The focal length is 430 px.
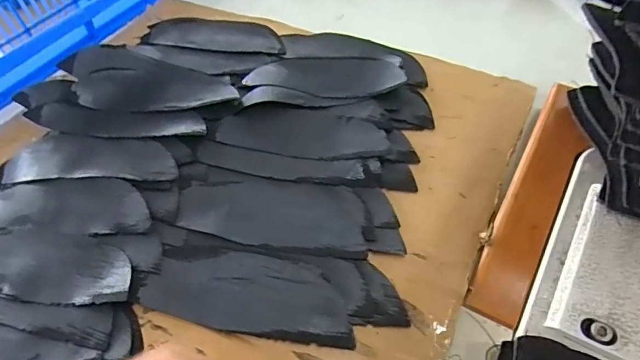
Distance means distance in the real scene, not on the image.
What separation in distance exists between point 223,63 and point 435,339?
0.957 ft

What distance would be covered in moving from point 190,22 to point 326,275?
12.68 inches

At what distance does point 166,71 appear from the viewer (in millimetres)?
383

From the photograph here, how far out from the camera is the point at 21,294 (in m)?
0.261

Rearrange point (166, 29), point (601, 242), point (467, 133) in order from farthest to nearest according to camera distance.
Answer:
point (166, 29)
point (467, 133)
point (601, 242)

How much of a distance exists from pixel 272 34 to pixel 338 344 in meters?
0.301

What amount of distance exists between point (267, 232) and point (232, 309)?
5.4 cm

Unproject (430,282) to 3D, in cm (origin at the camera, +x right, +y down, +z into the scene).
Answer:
(6.7, 6.2, 26.2)

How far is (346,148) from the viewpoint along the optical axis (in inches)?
12.71

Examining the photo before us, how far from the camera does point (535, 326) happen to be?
0.242 meters

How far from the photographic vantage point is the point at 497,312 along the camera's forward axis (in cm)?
25.3

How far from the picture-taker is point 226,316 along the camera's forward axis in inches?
9.85

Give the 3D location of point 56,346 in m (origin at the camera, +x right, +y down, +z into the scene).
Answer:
(-0.150, 0.095, 0.245)

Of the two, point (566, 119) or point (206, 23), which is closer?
point (566, 119)

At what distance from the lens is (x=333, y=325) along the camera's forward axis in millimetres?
246

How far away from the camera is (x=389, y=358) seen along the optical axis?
0.774ft

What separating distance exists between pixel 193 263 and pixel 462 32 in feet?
1.085

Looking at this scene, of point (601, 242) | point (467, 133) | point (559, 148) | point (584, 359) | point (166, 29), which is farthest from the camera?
point (166, 29)

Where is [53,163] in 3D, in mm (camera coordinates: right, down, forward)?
(-198, -12, 320)

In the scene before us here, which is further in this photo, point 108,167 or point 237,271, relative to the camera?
point 108,167

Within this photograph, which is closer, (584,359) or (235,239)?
(584,359)

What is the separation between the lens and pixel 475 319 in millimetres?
254

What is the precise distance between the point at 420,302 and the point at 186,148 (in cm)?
20.2
